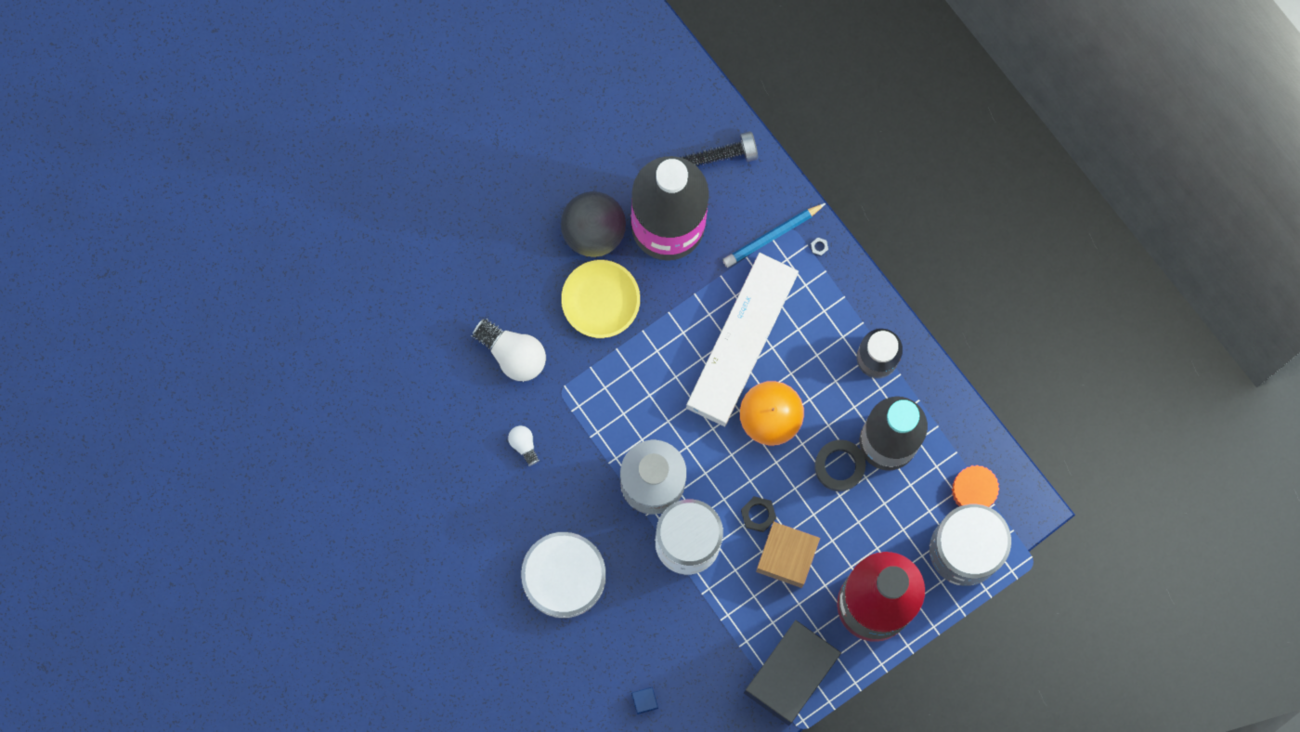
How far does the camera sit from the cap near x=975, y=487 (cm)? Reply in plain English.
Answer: 441 centimeters, roughly.
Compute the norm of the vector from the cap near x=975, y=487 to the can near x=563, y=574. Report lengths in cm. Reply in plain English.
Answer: Looks like 43 centimeters.
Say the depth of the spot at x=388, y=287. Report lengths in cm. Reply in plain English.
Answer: That's 446 centimeters.
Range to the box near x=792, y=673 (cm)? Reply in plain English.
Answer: About 435 centimeters.
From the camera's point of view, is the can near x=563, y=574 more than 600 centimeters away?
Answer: No
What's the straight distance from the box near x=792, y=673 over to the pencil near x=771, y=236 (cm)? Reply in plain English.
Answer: Close to 45 centimeters.
